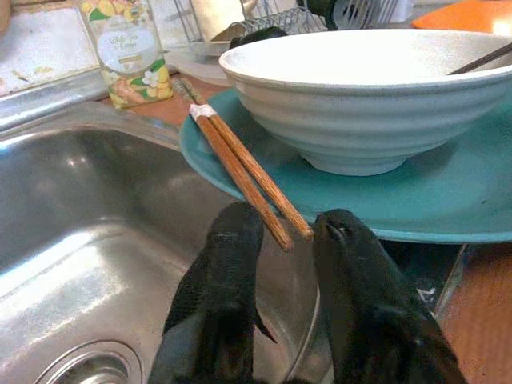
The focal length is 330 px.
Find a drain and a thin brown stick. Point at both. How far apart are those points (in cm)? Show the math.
Drain: at (109, 362), depth ~ 30.2 cm
Thin brown stick: at (257, 171), depth ~ 13.7 cm
Offset in the image plane ~ 21.7 cm
Depth offset = 30.2 - 13.7 = 16.5 cm
Straight-line distance = sqrt(offset in the image plane**2 + depth offset**2) = sqrt(21.7**2 + 16.5**2) = 27.3 cm
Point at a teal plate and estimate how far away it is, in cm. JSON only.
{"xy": [449, 195], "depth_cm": 16.6}
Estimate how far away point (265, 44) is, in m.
0.232
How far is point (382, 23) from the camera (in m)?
0.546
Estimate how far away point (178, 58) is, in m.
0.485
